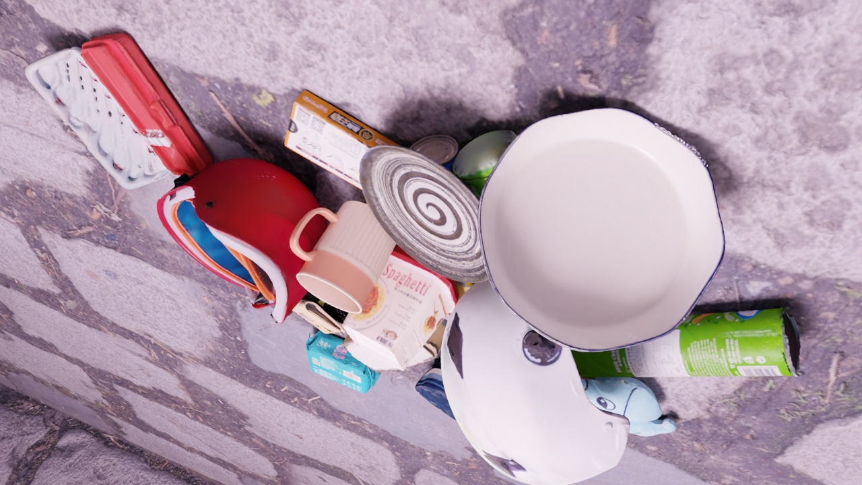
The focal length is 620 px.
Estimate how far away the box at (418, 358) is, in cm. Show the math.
Opposite edges: (342, 345), (445, 328)
Physical size across the line of sight ≈ 15.7 cm
Apparent size = √((445 − 342)² + (345 − 328)²) = 104 px
Distance from the camera = focal length × physical size / apparent size = 620 × 15.7 / 104 = 93.6 cm
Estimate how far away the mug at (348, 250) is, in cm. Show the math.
Opposite edges: (363, 202), (315, 296)
Physical size across the line of sight ≈ 12.2 cm
Apparent size = √((363 − 315)² + (296 − 202)²) = 106 px
Distance from the camera = focal length × physical size / apparent size = 620 × 12.2 / 106 = 71.4 cm
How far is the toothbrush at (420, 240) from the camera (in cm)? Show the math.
Opposite edges: (368, 205), (478, 205)
Physical size across the line of sight ≈ 13.4 cm
Apparent size = 478 − 368 = 110 px
Distance from the camera = focal length × physical size / apparent size = 620 × 13.4 / 110 = 75.5 cm
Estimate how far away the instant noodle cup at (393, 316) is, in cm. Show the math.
Opposite edges: (431, 271), (370, 367)
Physical size across the line of sight ≈ 14.4 cm
Apparent size = √((431 − 370)² + (367 − 271)²) = 114 px
Distance from the camera = focal length × physical size / apparent size = 620 × 14.4 / 114 = 78.3 cm
